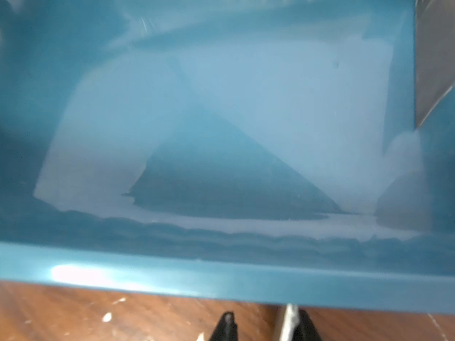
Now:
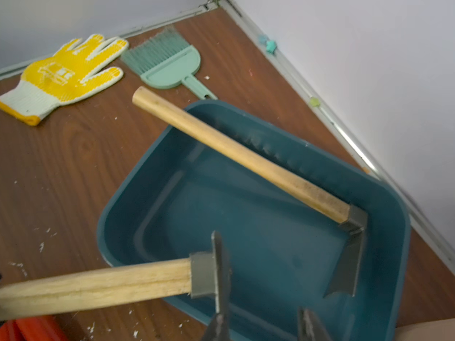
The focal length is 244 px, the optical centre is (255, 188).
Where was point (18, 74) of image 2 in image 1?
out of view
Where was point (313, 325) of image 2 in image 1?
on the gripper
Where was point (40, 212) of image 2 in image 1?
out of view
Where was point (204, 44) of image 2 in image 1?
out of view
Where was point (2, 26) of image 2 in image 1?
out of view
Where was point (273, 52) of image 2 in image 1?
out of view
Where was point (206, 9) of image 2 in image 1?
out of view
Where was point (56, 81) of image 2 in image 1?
out of view
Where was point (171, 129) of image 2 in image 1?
out of view
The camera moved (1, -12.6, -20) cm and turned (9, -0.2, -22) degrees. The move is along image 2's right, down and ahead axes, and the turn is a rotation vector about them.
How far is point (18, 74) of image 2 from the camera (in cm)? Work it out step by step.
Match in image 1: out of view, so can't triangulate
Estimated depth ≈ 44.1 cm
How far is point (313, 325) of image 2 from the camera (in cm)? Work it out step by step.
Match in image 1: it moves with the camera, so can't triangulate
Estimated depth ≈ 8.2 cm
